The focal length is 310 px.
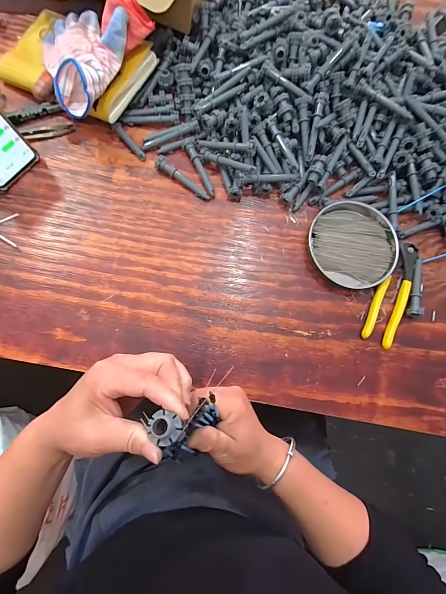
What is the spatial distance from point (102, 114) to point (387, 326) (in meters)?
0.517

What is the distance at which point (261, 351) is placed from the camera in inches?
16.93

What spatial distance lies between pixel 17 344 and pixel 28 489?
0.212m

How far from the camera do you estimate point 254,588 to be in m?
0.232

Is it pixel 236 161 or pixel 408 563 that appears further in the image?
pixel 236 161

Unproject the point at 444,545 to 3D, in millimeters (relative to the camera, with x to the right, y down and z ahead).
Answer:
(784, 880, 1087)

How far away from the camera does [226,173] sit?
0.471 meters

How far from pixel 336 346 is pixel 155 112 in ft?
1.481

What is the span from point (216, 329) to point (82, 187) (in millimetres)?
294

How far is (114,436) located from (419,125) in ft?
1.869

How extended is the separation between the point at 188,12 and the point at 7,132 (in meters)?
0.322

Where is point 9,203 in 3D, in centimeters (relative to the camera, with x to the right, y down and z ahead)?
(-30.8, -13.4, 44.3)

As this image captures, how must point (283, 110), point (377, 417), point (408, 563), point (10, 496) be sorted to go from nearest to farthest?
point (10, 496) < point (408, 563) < point (377, 417) < point (283, 110)

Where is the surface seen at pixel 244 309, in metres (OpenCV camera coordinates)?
(0.032, 0.018, 0.443)

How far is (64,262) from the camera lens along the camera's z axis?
437mm

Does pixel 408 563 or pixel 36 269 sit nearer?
pixel 408 563

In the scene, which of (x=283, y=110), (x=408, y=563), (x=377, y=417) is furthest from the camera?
(x=283, y=110)

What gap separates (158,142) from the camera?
47.4 centimetres

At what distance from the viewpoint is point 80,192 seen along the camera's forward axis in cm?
46.4

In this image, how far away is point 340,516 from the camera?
0.298 meters

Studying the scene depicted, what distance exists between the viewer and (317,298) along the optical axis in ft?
1.487

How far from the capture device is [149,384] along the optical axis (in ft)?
0.739
